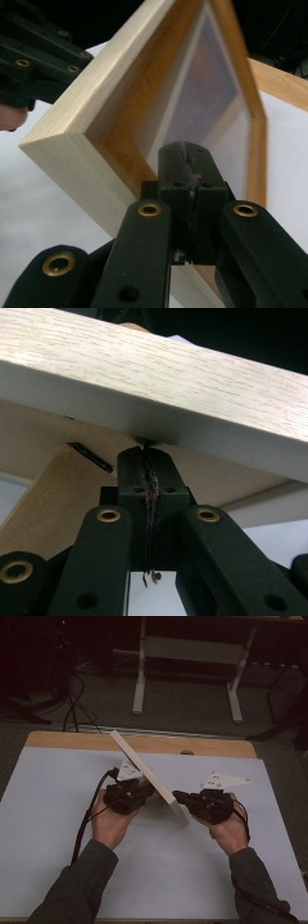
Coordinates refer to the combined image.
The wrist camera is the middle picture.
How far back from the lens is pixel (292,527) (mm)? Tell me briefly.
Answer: From where the picture was taken, pixel (292,527) is about 293 mm away.
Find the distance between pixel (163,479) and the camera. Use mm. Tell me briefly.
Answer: Pixel (163,479) sits 88 mm from the camera.
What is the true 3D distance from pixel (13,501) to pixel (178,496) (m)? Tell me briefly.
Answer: The estimated distance from pixel (178,496) to pixel (13,501) is 0.201 m.
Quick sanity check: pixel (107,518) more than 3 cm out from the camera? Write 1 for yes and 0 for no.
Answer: 1
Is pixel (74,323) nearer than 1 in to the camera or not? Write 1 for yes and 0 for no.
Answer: 0
